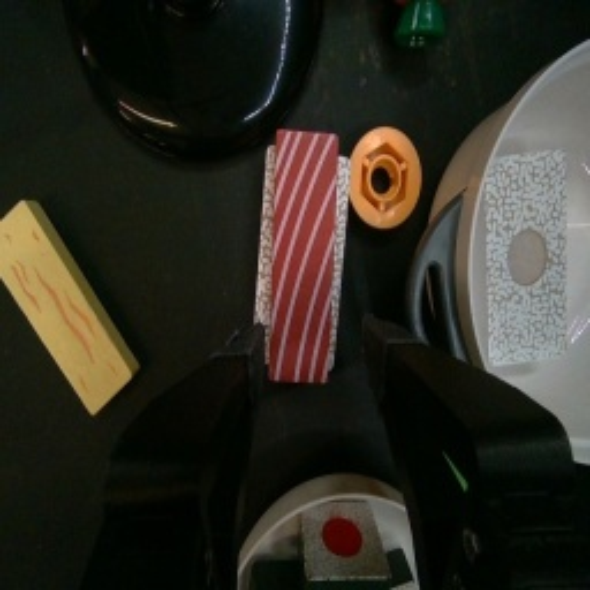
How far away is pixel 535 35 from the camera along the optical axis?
7.96 inches

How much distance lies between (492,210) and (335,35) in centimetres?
11.0

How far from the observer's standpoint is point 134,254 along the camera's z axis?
8.08 inches

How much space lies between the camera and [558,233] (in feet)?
0.537

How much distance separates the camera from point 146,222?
0.204m

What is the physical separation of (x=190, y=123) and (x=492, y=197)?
15.0cm

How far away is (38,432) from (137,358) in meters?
0.066

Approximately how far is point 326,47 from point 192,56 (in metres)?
0.072

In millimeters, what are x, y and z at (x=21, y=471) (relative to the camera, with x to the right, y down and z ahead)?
(-158, 76, 208)

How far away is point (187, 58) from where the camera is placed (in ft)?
0.612

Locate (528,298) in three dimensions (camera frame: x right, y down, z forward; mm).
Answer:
(108, 1, 165)

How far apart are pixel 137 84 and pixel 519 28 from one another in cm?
21.1

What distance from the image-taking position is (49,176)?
0.201 m

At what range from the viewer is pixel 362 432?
21.3 cm

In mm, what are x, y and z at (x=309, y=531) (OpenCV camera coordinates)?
(8, 88, 180)

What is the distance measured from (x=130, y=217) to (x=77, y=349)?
2.44 inches

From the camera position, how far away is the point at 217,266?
0.677 ft

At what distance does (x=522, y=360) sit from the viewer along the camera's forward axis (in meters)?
0.169
